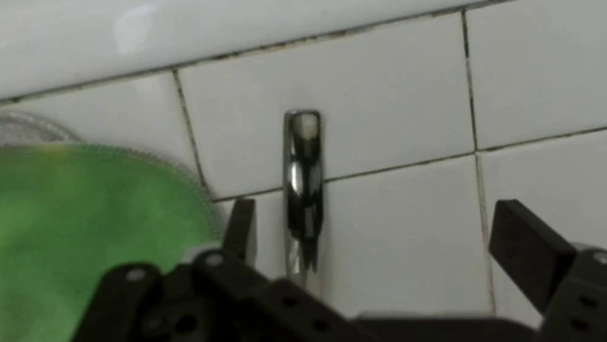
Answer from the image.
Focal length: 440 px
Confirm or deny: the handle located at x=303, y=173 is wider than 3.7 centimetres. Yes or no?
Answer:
no
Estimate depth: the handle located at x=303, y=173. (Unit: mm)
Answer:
roughly 175 millimetres
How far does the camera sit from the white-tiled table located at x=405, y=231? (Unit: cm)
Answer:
roughly 18.6 centimetres
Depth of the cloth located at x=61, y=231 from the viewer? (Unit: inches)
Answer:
roughly 6.6 inches
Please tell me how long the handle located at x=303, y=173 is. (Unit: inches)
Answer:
roughly 2.7 inches
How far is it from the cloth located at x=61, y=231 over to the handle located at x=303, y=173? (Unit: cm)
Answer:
roughly 9.5 centimetres
